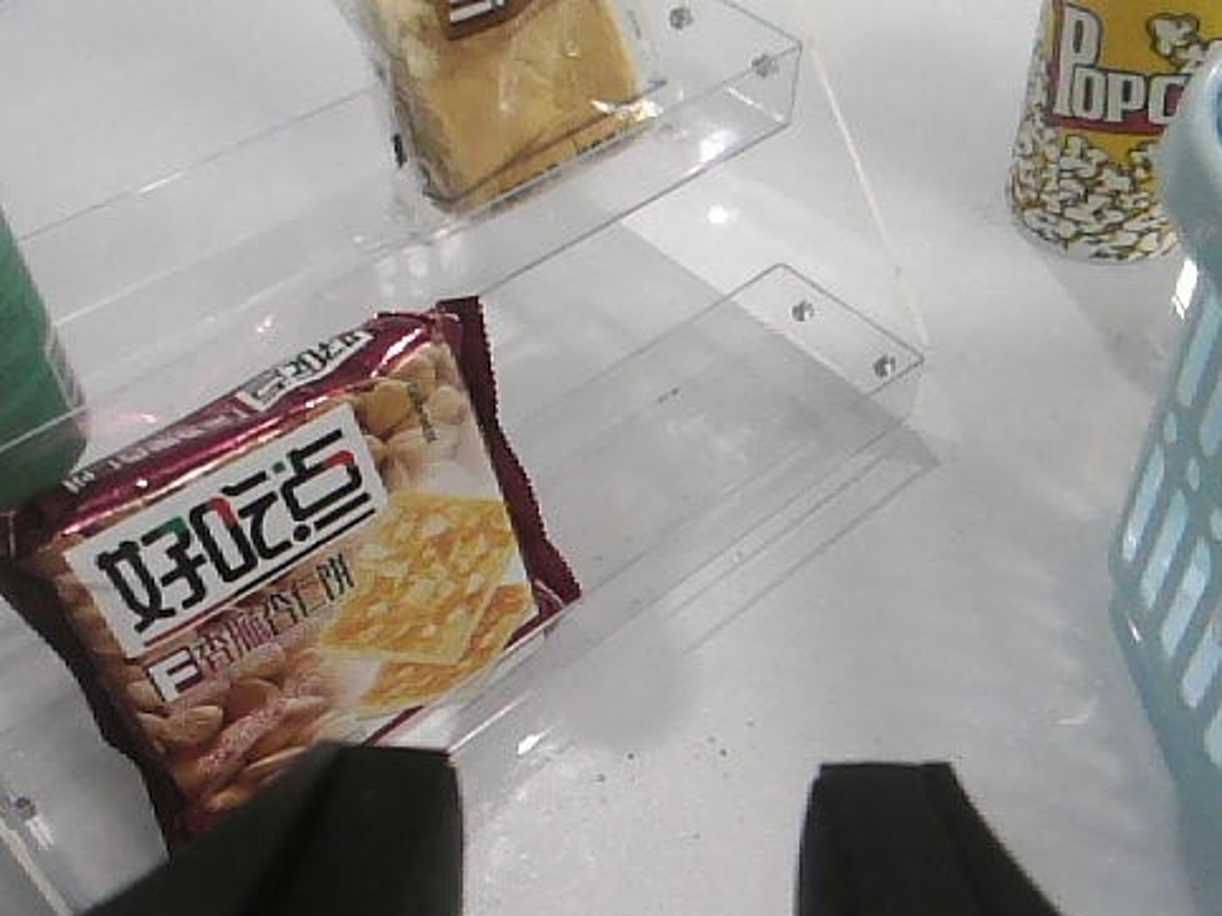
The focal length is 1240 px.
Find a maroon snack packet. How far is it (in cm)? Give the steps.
Position in the image: (314, 563)
Endpoints: (81, 685), (512, 457)
Size in pixels = √((512 - 81)² + (685 - 457)²) = 488 px
Actual size ≈ 13.4 cm
Depth = focal length · actual size / size in pixels = 1240 · 13.4 / 488 = 34.0 cm
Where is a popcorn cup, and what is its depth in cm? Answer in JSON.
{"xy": [1111, 61], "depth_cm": 49.0}
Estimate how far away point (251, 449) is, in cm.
31.7
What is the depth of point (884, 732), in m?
0.411
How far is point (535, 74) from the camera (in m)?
0.382
